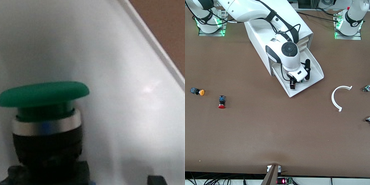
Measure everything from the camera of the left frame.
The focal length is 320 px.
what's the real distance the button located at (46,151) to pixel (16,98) Straight line: 2.4 cm.
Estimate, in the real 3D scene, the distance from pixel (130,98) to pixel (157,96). Roughly 1.4 cm.
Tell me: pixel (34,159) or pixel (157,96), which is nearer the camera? Pixel (34,159) is closer.
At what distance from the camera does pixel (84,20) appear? 15.9 cm, roughly.
